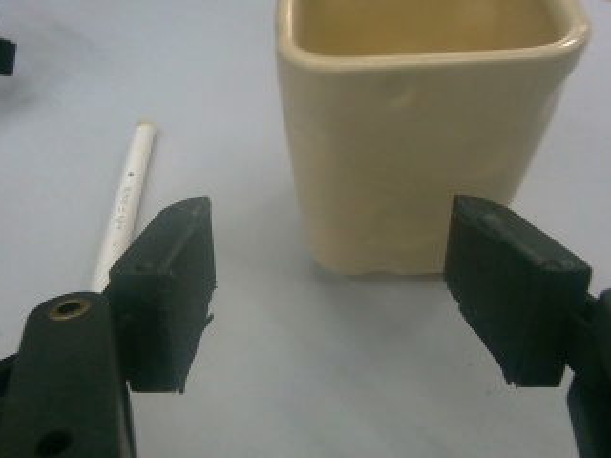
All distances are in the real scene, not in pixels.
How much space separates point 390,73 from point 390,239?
70mm

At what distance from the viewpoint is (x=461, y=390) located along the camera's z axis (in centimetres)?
15.9

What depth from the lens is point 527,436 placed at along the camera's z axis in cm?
14.8

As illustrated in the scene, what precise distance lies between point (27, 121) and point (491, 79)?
29.9 centimetres

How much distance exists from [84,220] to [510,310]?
0.708 feet

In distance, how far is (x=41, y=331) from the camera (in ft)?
0.204

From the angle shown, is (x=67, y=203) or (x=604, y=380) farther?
(x=67, y=203)

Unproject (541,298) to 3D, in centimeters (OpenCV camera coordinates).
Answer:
(4.1, 1.2, 7.2)

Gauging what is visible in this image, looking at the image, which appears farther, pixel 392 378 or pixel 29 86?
pixel 29 86

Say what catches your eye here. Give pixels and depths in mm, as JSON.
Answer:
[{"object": "cup", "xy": [422, 134], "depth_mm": 115}, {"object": "pen", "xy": [126, 205], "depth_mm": 216}]

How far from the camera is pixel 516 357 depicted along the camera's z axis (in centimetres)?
7.7

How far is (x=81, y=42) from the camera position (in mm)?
341

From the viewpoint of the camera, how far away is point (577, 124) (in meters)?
0.237

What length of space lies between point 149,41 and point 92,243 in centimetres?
20.1

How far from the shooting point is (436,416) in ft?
0.504

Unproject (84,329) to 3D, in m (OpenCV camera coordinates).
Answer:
(-0.034, 0.015, 0.063)

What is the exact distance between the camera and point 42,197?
23.6cm

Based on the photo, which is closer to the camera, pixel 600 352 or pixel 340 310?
pixel 600 352
